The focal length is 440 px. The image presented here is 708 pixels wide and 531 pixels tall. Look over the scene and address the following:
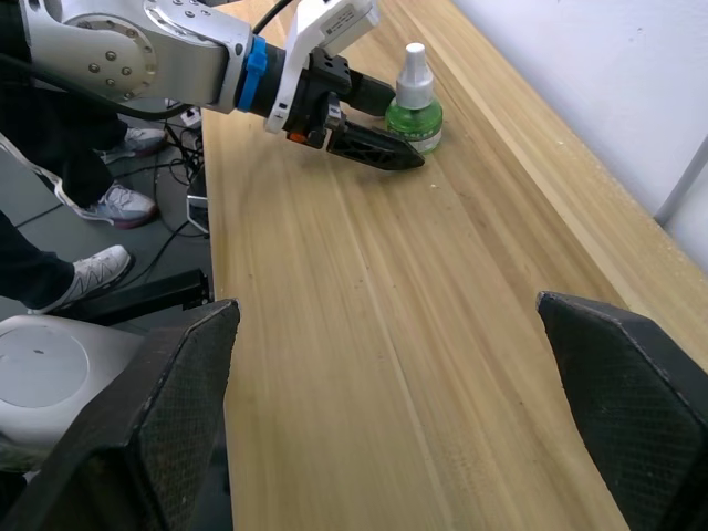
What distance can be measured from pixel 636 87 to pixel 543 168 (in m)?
0.076

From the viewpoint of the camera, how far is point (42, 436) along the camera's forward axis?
26.4 cm

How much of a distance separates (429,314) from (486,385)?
5.2 cm

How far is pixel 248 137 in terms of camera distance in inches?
14.66

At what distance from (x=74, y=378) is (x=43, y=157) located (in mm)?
944

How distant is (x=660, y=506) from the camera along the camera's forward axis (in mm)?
64

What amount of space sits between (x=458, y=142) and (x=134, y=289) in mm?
821

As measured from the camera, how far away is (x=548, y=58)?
0.368 meters

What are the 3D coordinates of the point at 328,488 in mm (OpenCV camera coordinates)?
(-13, 111, 214)

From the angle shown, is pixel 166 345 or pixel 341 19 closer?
pixel 166 345

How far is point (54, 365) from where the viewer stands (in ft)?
0.927

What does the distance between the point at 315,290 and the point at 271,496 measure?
0.119 meters

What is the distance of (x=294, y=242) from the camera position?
303 millimetres

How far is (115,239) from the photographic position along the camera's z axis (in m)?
1.170

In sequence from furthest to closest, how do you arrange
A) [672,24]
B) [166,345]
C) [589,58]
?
[589,58] → [672,24] → [166,345]

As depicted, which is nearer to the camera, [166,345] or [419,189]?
[166,345]

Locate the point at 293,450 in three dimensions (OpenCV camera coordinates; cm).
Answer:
(-3.1, 9.7, 22.6)

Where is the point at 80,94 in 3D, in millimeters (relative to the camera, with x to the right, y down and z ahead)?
(-160, -99, 250)

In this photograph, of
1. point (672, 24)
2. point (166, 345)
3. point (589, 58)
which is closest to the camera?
point (166, 345)

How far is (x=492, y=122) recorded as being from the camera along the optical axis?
361 millimetres

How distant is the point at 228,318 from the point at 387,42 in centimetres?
43.6

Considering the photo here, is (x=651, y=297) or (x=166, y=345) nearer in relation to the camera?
(x=166, y=345)

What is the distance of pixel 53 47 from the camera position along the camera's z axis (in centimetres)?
22.9
